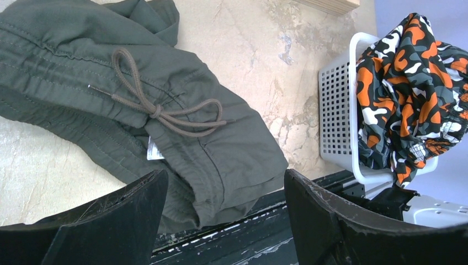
Query: Forward distance along the gripper's pointing direction, fingertips to the white basket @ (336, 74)? Use meters.
Result: 0.297 metres.
Query: lateral offset of the white basket from the gripper fingers? Use meters.
Result: Right by 0.193 metres.
